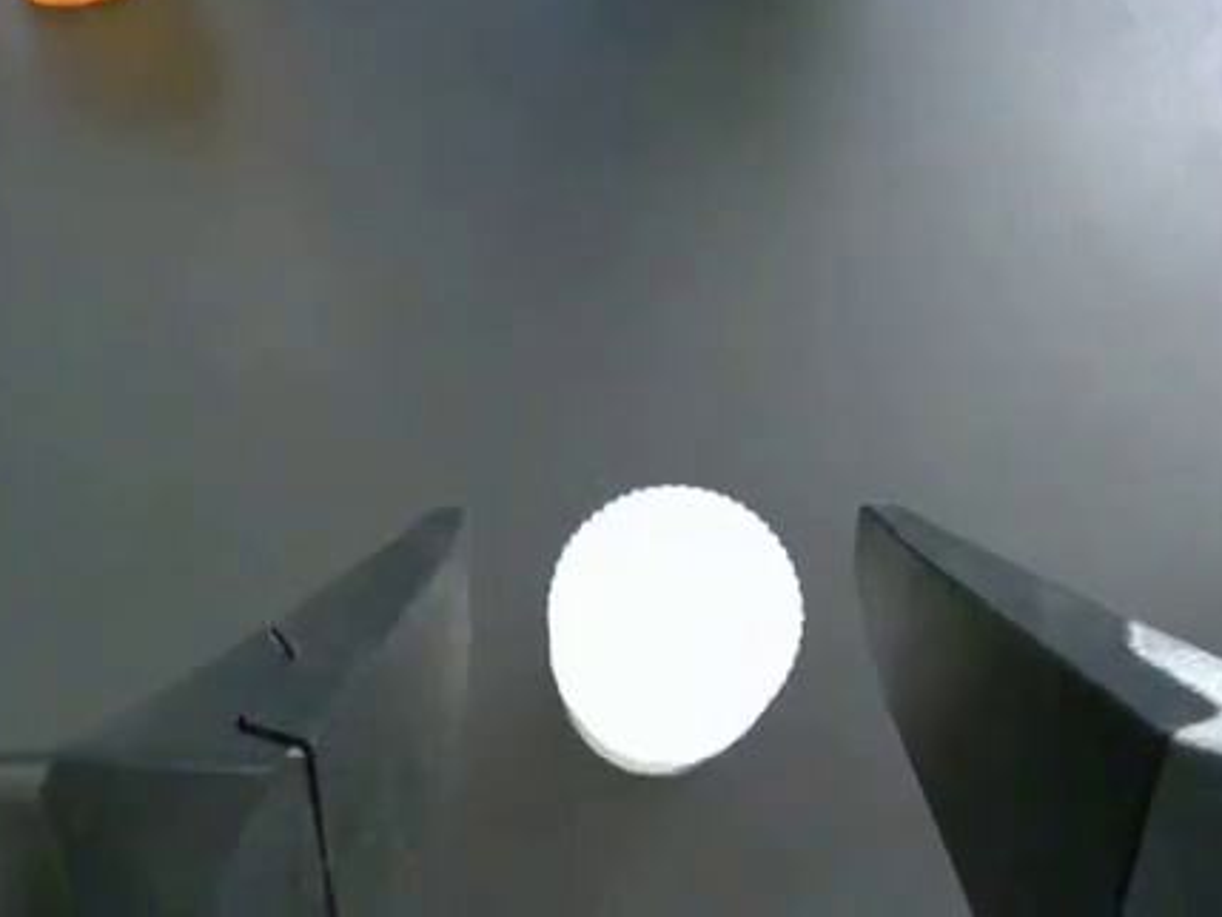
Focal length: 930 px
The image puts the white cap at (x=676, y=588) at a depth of 0.118m.
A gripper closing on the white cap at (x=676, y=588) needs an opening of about 0.031m.
